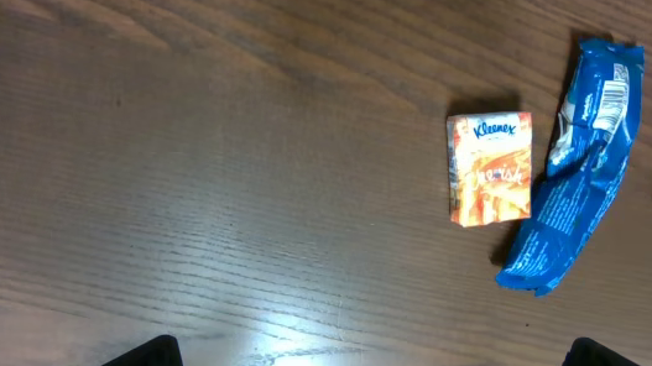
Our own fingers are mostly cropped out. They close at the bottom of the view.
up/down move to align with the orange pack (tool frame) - up by 0.004m
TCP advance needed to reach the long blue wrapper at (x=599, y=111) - 0.203m
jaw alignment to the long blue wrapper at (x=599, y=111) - right by 0.155m, up by 0.017m
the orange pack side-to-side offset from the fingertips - right by 0.077m
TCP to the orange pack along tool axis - 0.185m
